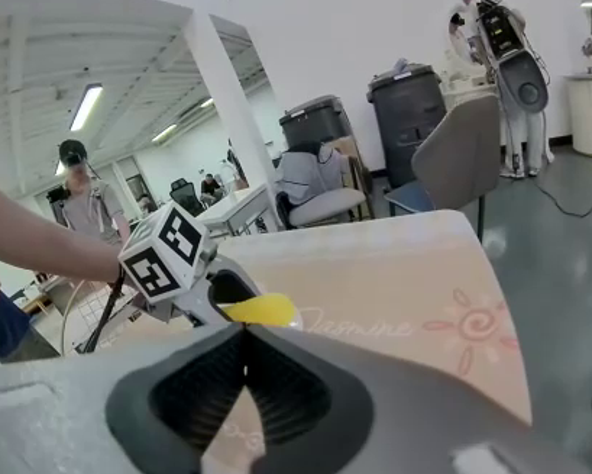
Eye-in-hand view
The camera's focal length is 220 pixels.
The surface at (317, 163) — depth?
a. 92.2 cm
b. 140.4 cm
b
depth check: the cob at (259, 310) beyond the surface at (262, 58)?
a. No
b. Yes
a
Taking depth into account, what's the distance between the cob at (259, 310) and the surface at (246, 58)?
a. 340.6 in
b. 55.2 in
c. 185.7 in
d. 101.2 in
c
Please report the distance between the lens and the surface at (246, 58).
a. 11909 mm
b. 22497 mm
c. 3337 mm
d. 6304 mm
c
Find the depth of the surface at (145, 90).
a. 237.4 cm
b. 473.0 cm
a
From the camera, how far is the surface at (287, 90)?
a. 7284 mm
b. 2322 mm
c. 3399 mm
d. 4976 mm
b
